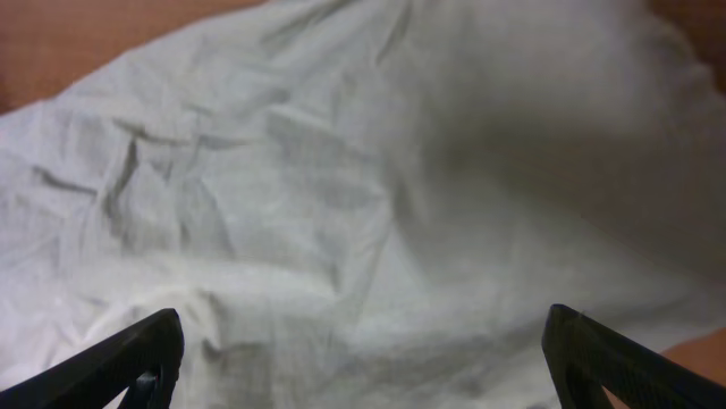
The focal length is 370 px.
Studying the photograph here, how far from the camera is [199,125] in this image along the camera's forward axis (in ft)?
0.773

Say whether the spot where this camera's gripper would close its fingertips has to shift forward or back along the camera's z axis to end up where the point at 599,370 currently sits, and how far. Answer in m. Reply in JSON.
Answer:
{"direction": "back", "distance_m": 0.023}

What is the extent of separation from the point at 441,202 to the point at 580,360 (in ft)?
0.366

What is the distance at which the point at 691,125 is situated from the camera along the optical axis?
0.153 meters

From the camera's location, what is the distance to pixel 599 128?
0.164 metres

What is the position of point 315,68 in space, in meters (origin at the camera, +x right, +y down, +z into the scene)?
(-0.025, -0.077, 0.212)

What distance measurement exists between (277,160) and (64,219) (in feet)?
0.593

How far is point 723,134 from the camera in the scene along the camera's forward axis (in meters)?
0.150

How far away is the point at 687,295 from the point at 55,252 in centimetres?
37.7

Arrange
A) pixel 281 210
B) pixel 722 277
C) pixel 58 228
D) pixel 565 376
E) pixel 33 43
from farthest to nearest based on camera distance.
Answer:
pixel 33 43 > pixel 58 228 > pixel 281 210 > pixel 722 277 > pixel 565 376

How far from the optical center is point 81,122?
271mm

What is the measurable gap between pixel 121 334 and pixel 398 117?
15.5 centimetres

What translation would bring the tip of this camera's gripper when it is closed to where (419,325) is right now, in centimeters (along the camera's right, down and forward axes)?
(3.0, 2.6, 8.7)

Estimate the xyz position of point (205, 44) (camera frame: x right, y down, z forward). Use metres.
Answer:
(-0.101, -0.103, 0.240)

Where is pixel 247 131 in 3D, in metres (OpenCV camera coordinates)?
(-0.068, -0.043, 0.223)

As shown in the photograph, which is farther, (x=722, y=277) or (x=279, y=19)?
(x=279, y=19)

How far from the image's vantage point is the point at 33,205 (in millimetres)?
280

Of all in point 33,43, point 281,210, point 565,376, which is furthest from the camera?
point 33,43

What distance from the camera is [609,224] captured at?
0.160 meters

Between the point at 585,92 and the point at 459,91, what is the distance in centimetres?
5.6

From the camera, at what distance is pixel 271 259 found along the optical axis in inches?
8.30

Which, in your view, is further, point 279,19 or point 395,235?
point 279,19

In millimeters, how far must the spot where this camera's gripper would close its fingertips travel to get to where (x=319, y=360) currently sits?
115

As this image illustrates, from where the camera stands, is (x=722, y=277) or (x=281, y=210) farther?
(x=281, y=210)

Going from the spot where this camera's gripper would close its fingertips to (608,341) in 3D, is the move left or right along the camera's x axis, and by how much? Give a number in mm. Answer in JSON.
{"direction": "right", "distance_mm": 50}

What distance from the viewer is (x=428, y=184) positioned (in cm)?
18.7

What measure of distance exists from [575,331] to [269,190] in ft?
0.563
